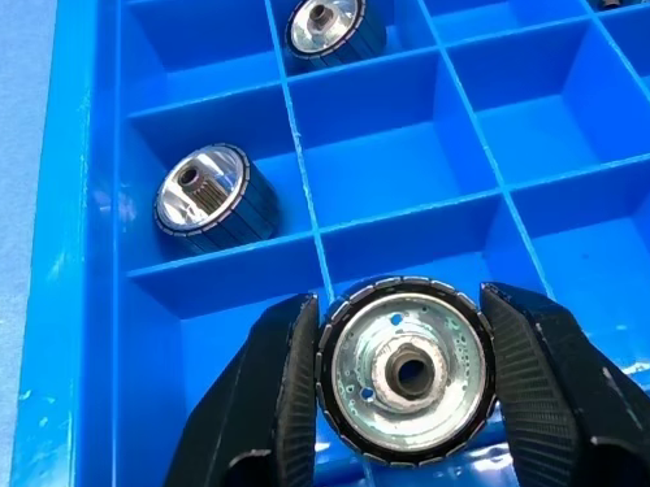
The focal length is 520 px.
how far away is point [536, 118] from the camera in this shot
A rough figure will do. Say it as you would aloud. one hundred seventy-nine millimetres
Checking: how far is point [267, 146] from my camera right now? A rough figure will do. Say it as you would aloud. one hundred seventy-eight millimetres
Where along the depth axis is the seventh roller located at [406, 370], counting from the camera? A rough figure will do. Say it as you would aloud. one hundred five millimetres
